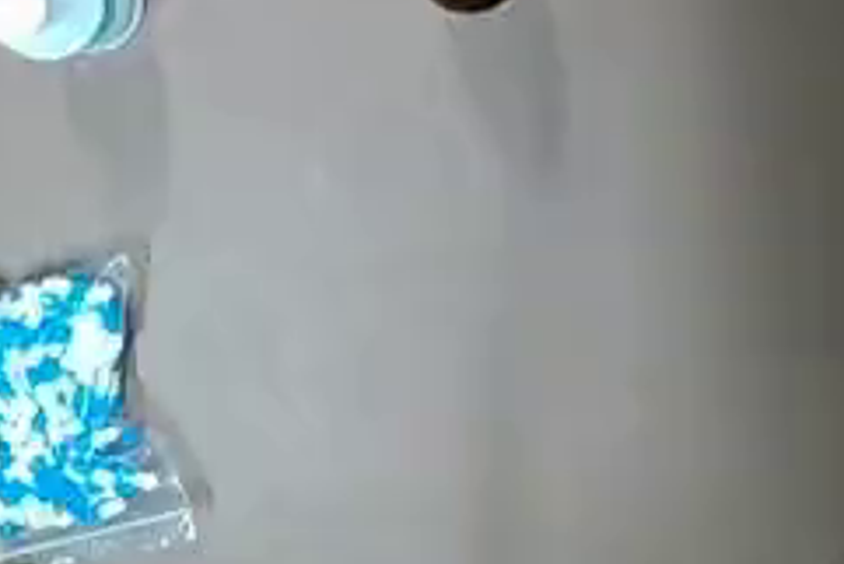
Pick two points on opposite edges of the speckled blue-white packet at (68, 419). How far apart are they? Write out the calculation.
Physical span ≈ 13.4 cm
Edges: (34, 277), (100, 553)
Span in the image = √((100 - 34)² + (553 - 277)²) = 284 px
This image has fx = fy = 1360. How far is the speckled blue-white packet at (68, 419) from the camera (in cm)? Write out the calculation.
Depth = focal length · physical span / span in the image = 1360 · 13.4 / 284 = 64.2 cm
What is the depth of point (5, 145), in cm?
61.1
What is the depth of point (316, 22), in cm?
60.0
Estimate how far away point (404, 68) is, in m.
0.601
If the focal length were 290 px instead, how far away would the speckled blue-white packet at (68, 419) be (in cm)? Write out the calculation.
Depth = focal length · physical span / span in the image = 290 · 13.4 / 284 = 13.7 cm
